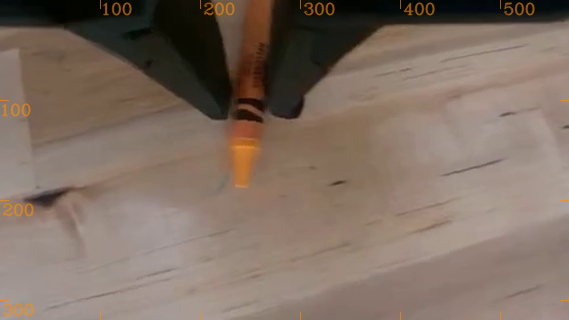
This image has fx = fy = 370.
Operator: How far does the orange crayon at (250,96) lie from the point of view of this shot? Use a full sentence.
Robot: In camera coordinates, the orange crayon at (250,96) has a depth of 9.5 cm.
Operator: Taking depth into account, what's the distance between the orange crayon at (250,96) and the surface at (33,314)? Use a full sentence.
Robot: Measured in 3D, the distance from the orange crayon at (250,96) to the surface at (33,314) is 7.1 cm.
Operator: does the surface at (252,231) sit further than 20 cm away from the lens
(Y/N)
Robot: N
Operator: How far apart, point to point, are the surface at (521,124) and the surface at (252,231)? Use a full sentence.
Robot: Going straight from the surface at (521,124) to the surface at (252,231) covers 7.7 cm.
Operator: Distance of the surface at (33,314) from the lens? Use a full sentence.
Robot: The surface at (33,314) lies at roughly 8.2 cm from the camera.
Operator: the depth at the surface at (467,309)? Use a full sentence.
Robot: In camera coordinates, the surface at (467,309) has a depth of 8.8 cm.
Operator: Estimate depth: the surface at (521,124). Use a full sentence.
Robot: From where the picture was taken, the surface at (521,124) is about 10.1 cm away.
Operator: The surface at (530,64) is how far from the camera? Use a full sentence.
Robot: The surface at (530,64) is at a depth of 10.6 cm.
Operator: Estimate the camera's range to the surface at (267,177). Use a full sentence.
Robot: Measured from the camera, the surface at (267,177) is 9.3 cm away.
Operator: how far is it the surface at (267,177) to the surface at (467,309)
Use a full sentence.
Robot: The distance from the surface at (267,177) to the surface at (467,309) is 5.7 cm.
